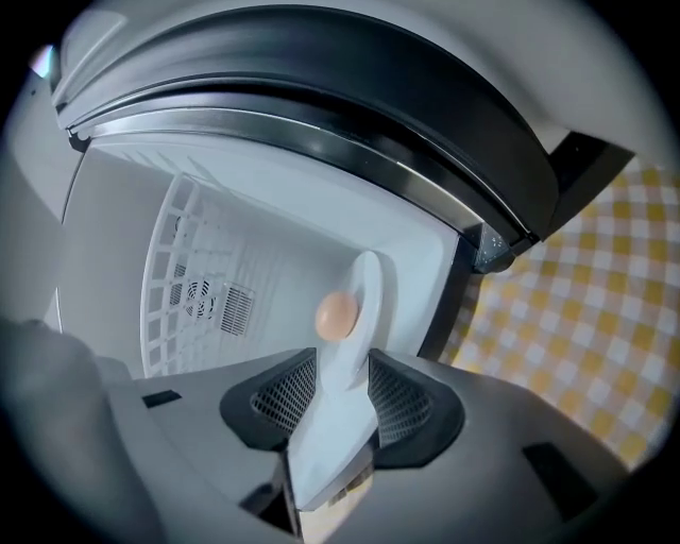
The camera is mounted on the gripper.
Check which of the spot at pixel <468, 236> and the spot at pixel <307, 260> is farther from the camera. The spot at pixel <307, 260>.
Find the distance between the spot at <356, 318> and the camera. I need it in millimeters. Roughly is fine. 143 mm.
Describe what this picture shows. A gripper with dark mesh-textured pads is near a long white piece with an egg-like object beside it, in front of an open white compartment with a dark curved edge, with a yellow and white checkered cloth to the right.
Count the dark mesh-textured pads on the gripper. There are two dark mesh-textured pads.
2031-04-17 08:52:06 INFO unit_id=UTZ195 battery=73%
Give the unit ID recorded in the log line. UTZ195
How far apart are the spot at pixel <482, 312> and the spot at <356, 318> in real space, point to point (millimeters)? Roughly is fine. 102 mm.
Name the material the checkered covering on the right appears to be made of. Woven fabric
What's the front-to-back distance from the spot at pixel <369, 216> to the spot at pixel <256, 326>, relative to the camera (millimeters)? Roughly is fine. 173 mm.
